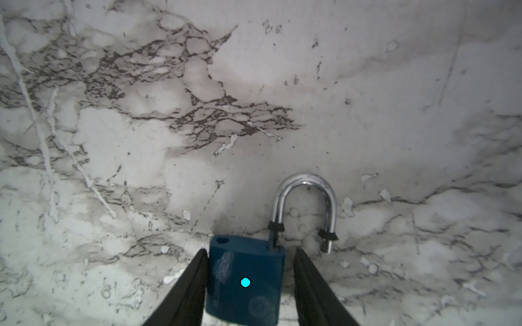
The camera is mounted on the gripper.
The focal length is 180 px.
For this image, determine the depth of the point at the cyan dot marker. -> It's about 3.4 inches away.
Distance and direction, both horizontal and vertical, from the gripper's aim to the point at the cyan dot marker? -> 0.1 inches to the left and 0.1 inches down in the gripper's frame.
